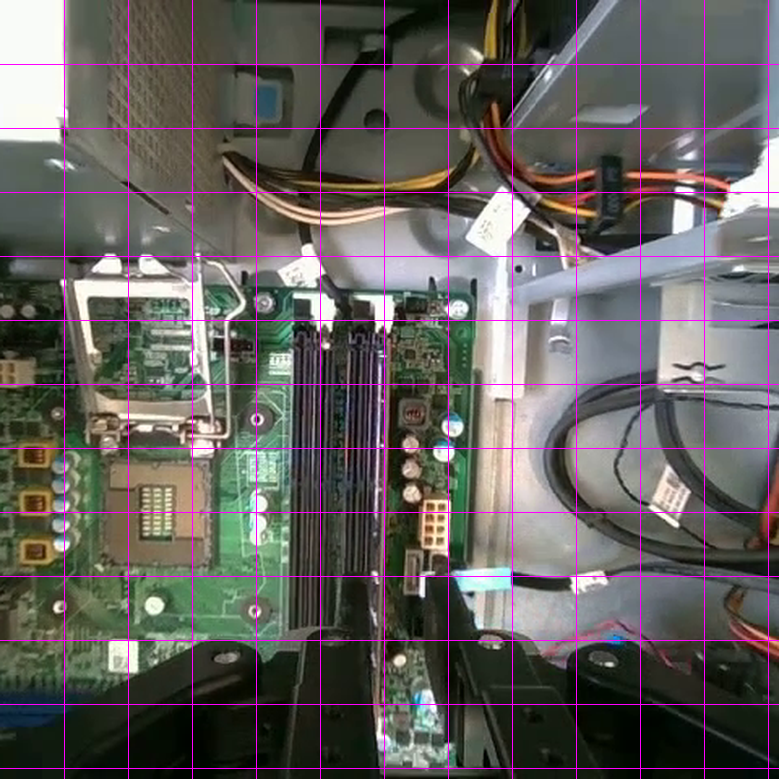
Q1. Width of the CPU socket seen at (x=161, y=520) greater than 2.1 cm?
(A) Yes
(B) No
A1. (A)

